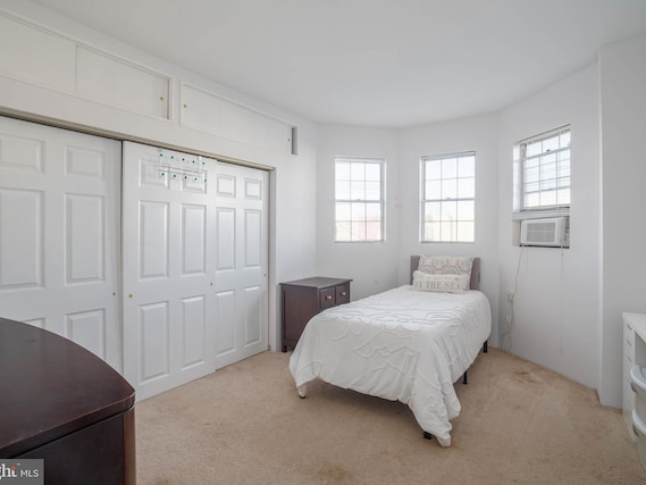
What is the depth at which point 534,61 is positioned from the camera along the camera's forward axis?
9.61 feet

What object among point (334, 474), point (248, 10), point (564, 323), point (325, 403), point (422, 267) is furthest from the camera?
point (422, 267)

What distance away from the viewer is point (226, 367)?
3.51 meters

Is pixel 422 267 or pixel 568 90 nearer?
pixel 568 90

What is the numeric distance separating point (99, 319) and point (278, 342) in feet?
6.12

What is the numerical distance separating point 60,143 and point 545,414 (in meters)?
3.81

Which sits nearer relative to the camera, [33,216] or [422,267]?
[33,216]

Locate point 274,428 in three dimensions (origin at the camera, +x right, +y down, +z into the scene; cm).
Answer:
(-32, 122, 238)

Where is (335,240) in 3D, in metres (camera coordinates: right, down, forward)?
(0.16, -0.03, 4.64)

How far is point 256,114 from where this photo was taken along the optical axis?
3.75 meters

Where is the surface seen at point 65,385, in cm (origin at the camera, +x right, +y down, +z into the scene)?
(-59, 33, 83)

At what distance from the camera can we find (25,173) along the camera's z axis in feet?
7.41

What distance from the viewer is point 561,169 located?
3401 millimetres

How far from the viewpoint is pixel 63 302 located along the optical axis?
2412 mm

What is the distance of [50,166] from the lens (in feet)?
7.75

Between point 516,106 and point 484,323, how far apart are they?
2335 millimetres

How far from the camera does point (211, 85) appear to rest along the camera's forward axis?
10.7 feet

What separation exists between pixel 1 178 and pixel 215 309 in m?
1.83

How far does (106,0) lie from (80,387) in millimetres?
2355

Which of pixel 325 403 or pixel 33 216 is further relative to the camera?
pixel 325 403

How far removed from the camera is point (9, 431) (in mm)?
641

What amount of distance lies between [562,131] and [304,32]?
2559 millimetres

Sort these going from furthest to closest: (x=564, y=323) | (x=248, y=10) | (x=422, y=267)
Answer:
1. (x=422, y=267)
2. (x=564, y=323)
3. (x=248, y=10)
